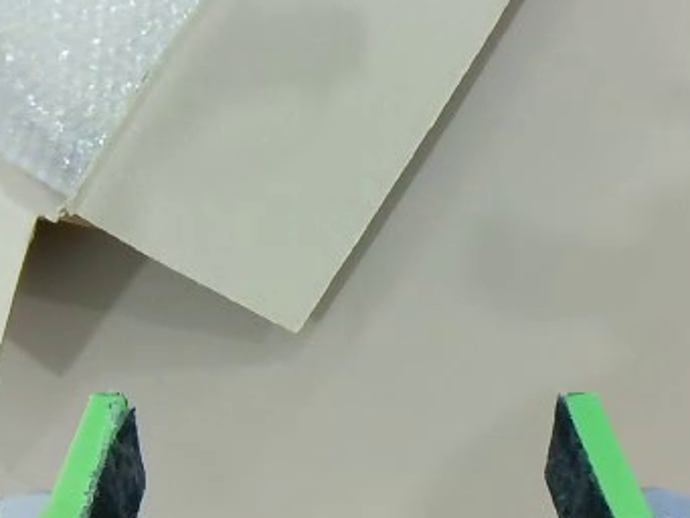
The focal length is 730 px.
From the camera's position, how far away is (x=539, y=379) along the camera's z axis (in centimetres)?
37.2

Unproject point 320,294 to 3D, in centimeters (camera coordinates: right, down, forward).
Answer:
(-1.2, 1.7, 35.2)

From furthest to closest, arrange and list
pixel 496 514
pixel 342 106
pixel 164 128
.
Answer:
pixel 496 514 → pixel 342 106 → pixel 164 128

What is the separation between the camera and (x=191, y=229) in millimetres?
312

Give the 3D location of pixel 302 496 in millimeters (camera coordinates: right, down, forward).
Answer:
(-23, 126, 375)

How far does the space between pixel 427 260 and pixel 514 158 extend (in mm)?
71

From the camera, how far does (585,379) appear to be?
370 millimetres

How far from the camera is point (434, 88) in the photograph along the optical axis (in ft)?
1.14

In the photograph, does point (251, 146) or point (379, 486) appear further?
point (379, 486)

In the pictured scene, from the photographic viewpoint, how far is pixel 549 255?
37.3cm

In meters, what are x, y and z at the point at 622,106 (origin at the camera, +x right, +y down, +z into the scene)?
(0.151, -0.083, 0.375)

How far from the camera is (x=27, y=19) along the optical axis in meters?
0.38

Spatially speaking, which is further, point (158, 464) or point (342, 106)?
point (158, 464)

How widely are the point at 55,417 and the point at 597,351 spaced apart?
0.974 feet

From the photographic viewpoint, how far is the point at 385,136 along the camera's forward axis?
342 millimetres

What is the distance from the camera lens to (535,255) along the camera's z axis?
374 millimetres

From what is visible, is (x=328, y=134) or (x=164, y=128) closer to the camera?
(x=164, y=128)

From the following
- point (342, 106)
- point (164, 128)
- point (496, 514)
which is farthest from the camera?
point (496, 514)

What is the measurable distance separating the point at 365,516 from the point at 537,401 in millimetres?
109

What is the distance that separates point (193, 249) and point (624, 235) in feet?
0.73

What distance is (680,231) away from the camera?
37.1cm

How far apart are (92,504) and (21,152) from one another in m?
0.29

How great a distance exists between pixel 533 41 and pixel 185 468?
0.30 meters
